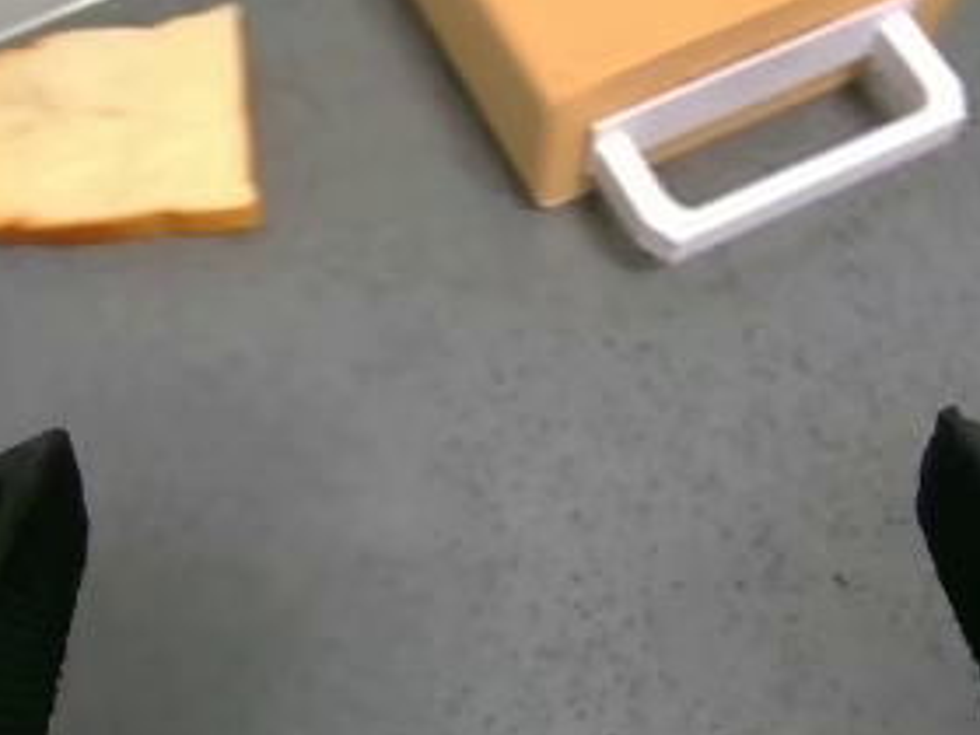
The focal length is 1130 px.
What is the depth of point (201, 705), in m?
0.43
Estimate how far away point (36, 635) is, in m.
0.10
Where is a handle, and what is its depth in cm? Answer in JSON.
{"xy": [680, 229], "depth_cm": 43.6}
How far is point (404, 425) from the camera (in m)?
0.46
